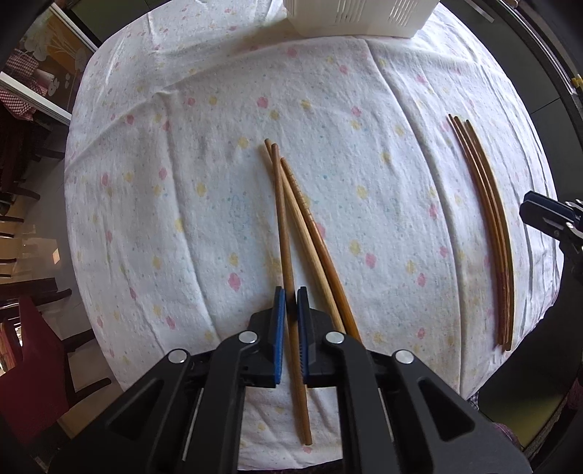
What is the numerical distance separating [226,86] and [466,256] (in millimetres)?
229

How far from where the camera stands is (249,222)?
13.7cm

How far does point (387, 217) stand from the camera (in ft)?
0.449

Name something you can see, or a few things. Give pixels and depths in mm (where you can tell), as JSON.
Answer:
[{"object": "white caddy", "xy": [349, 18]}, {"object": "flowered tablecloth", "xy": [204, 153], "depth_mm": 138}]

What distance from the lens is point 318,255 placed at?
0.438 feet

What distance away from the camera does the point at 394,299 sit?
0.446 ft

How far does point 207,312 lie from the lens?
136 millimetres

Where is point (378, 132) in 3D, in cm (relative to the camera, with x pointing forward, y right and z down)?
(13.7, 6.3, -7.5)

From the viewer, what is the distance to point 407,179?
13.7cm

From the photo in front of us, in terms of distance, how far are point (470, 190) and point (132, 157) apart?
0.276m

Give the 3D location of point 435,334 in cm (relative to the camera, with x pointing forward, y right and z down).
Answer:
(13.5, 11.3, 7.4)

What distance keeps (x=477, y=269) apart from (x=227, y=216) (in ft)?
0.650

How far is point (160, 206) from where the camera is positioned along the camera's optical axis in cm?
13.7

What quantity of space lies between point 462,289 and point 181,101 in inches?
10.54

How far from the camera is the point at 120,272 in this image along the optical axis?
0.137m
